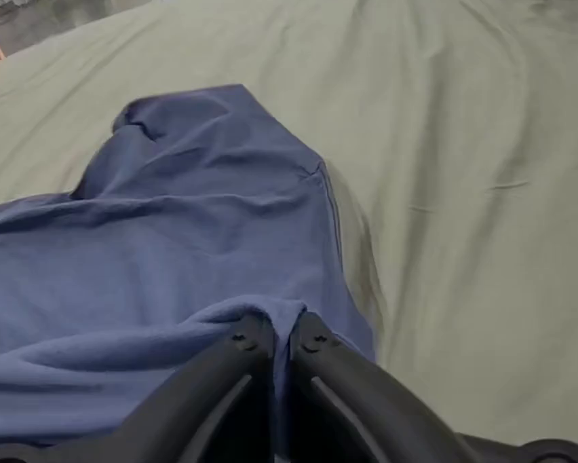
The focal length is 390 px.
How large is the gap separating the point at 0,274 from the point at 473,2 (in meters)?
0.652

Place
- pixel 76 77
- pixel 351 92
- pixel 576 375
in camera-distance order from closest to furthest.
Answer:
pixel 576 375 → pixel 351 92 → pixel 76 77

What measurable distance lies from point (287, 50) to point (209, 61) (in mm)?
105

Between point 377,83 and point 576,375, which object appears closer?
point 576,375

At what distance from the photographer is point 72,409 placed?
6.02 inches

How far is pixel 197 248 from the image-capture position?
0.256 meters

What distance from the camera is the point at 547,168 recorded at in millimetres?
243

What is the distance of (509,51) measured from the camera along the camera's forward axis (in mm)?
346

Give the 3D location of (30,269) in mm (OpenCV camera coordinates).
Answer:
(-205, 39, 267)

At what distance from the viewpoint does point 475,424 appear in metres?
0.162

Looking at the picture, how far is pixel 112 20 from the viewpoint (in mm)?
731

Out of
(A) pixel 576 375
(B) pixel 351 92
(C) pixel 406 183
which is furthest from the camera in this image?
(B) pixel 351 92

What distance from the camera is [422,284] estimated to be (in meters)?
0.214

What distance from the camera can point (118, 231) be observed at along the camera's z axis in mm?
278

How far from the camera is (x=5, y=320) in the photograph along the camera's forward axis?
0.238 meters

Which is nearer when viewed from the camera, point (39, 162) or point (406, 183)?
point (406, 183)

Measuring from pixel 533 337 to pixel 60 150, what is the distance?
46.7 centimetres

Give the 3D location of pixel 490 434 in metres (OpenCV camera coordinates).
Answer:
(0.095, 0.102, 0.157)

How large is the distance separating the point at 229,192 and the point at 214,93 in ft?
0.447

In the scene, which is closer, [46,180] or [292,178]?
[292,178]

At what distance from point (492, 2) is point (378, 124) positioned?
0.345 m

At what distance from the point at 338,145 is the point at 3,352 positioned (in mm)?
300

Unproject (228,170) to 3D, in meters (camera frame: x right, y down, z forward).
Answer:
(-0.047, -0.047, 0.295)
